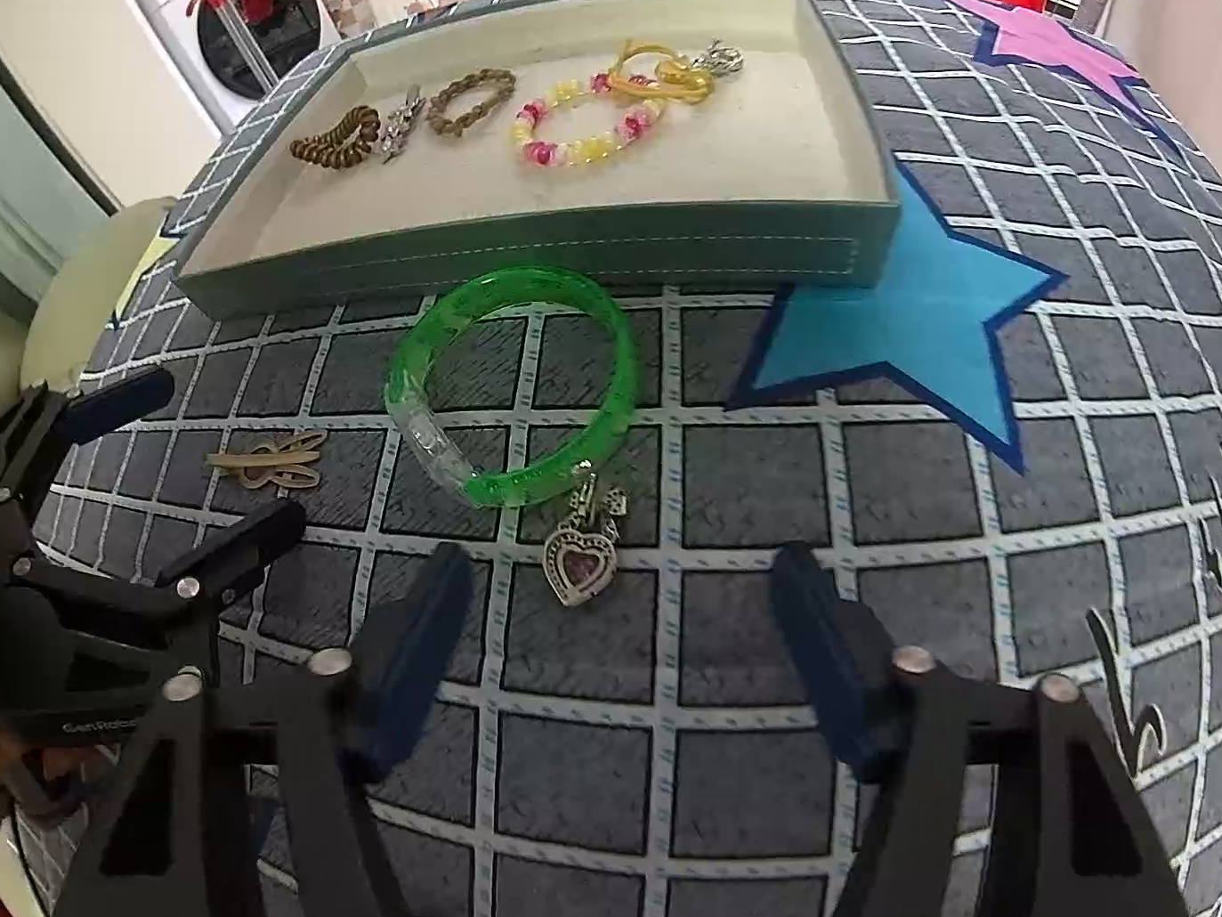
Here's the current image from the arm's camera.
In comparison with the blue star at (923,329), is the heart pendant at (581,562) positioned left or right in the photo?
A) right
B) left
B
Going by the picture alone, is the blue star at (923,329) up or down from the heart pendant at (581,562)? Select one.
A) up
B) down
A
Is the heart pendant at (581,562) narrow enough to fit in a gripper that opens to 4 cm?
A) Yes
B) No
A
